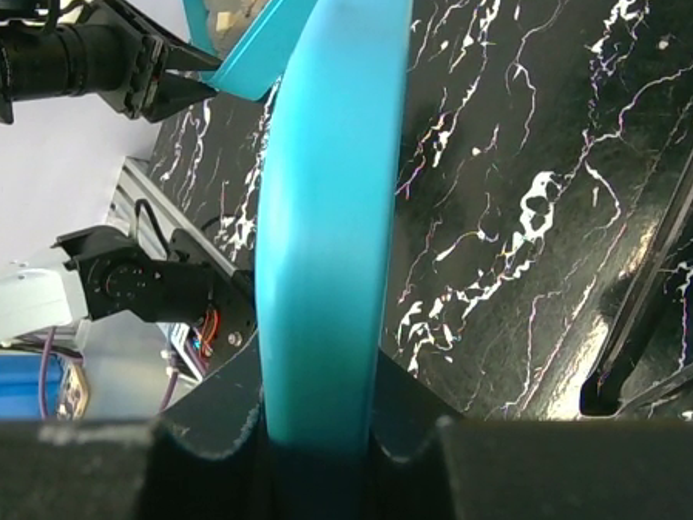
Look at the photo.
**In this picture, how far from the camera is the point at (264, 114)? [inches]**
I'd estimate 23.6 in.

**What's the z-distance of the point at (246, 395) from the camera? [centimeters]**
The depth is 8.7 cm.

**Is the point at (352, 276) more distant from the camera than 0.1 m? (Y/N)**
N

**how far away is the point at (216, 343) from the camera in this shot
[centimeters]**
The point at (216, 343) sits about 60.4 cm away.

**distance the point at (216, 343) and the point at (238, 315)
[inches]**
1.9 in

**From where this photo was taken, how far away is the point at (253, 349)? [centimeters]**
Roughly 10.7 cm.

